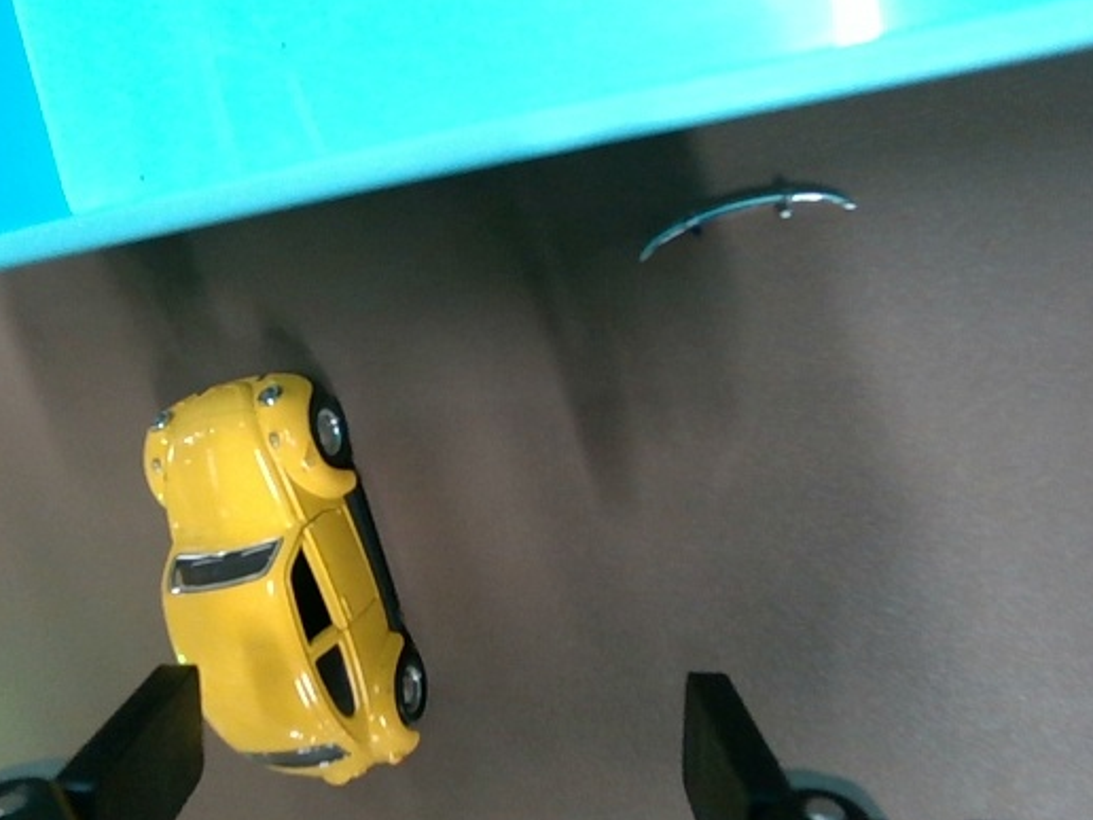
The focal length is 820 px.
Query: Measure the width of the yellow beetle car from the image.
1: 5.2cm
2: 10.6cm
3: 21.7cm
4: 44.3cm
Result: 1: 5.2cm
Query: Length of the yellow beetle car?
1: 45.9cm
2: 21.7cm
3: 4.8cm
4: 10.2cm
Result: 4: 10.2cm
